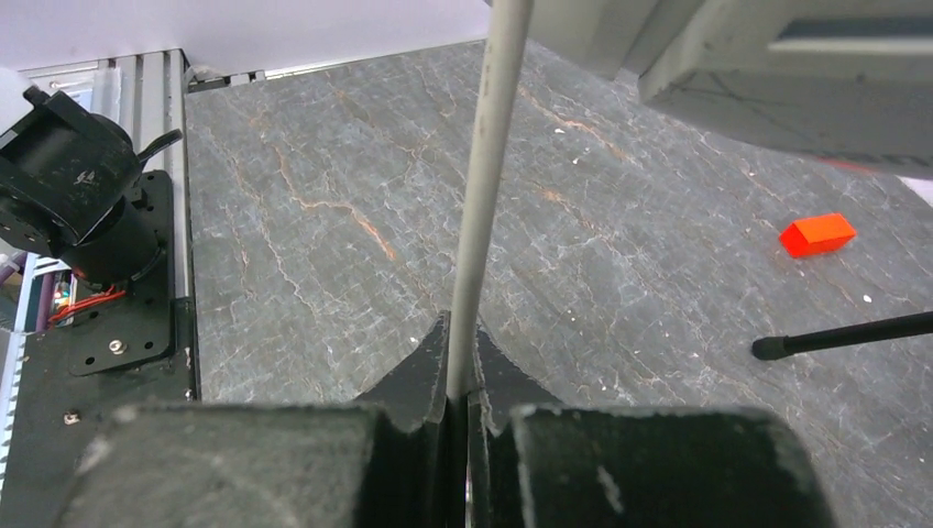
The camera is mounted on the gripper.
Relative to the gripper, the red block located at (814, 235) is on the right.
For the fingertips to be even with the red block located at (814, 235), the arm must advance 20.7 centimetres.
